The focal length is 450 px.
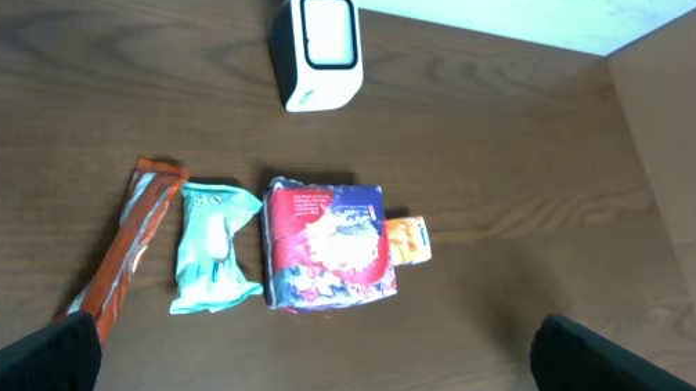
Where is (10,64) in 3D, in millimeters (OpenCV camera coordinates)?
(-304, -118, 376)

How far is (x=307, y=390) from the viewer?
453 mm

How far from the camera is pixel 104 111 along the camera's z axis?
41.1cm

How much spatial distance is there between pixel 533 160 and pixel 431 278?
318 mm

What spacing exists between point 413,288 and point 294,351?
0.17 m

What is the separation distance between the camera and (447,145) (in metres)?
0.66

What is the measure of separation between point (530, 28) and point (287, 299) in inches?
26.67

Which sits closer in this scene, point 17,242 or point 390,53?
point 17,242

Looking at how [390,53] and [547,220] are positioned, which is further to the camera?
[547,220]

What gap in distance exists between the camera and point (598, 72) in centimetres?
97.9

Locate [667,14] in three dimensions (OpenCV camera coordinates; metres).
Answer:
(0.598, -0.341, 0.870)

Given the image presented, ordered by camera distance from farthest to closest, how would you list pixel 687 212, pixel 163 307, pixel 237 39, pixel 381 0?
1. pixel 687 212
2. pixel 381 0
3. pixel 237 39
4. pixel 163 307

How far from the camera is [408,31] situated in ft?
2.23

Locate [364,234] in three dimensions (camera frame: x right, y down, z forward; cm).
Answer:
(1.6, 3.9, 46.1)

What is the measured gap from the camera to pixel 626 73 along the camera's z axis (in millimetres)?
980

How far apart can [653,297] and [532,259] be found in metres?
0.33

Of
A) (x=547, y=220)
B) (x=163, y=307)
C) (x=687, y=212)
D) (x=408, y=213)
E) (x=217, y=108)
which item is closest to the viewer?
(x=163, y=307)

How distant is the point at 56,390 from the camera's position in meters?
0.08

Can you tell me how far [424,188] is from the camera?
61.3cm

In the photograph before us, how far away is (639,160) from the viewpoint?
968mm

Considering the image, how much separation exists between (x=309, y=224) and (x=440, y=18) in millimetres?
458

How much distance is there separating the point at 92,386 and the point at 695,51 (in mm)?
1099

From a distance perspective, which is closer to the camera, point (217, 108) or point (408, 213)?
point (217, 108)
